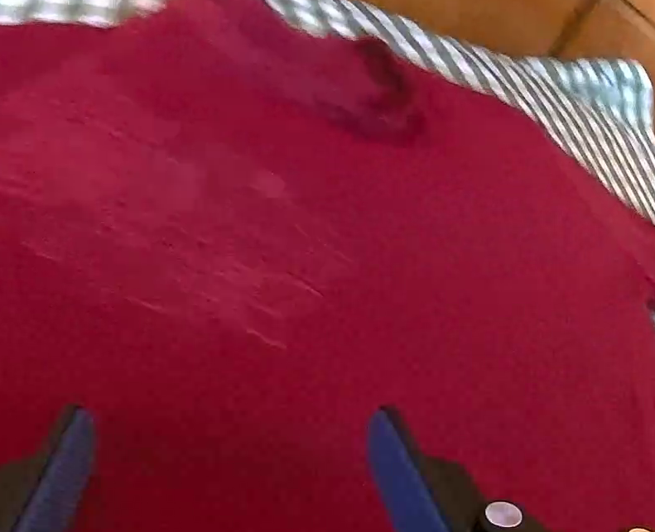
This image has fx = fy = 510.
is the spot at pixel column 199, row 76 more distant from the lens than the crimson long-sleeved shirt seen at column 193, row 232 Yes.
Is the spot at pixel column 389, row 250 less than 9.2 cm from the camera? No.
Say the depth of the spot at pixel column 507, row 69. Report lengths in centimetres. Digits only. 46.6
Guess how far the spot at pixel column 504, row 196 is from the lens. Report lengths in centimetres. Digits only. 26.3
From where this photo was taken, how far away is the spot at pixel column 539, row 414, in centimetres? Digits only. 19.1
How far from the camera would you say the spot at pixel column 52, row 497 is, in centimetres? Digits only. 7.2
